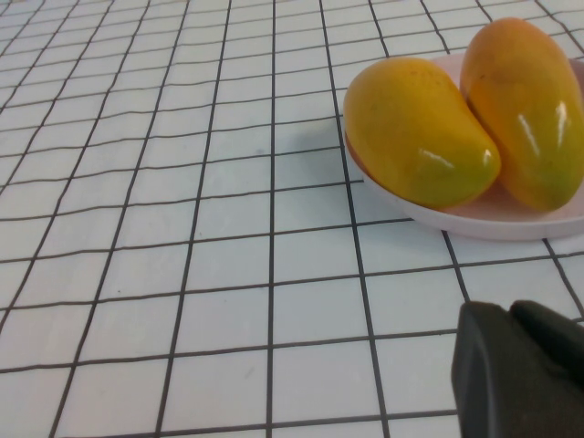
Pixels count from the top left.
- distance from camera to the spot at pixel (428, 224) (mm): 300
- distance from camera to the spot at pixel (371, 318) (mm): 267
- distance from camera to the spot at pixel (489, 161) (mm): 272
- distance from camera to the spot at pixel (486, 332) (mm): 97
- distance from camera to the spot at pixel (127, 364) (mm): 269
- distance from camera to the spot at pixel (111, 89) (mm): 487
